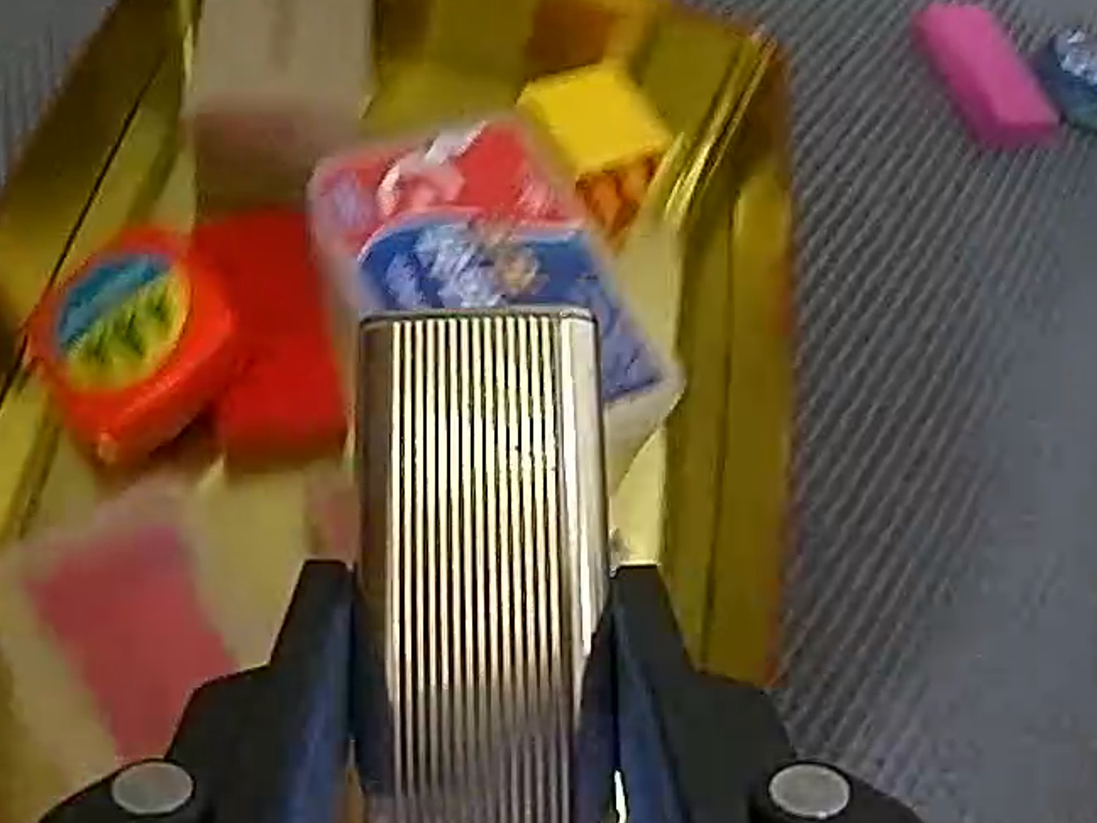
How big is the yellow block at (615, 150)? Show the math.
Real size ≈ 4.3 cm
Endpoints: (561, 71), (649, 200)
Size in pixels = √((649 − 561)² + (200 − 71)²) = 156 px
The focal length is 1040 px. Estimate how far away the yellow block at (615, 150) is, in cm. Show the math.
Distance from the camera = focal length × real size ÷ size in pixels = 1040 × 4.3 ÷ 156 = 28.7 cm
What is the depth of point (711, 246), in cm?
28.8
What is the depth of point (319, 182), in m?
0.25
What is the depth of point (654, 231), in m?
0.30
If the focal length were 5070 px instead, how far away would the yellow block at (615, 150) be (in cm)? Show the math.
Distance from the camera = focal length × real size ÷ size in pixels = 5070 × 4.3 ÷ 156 = 139.8 cm
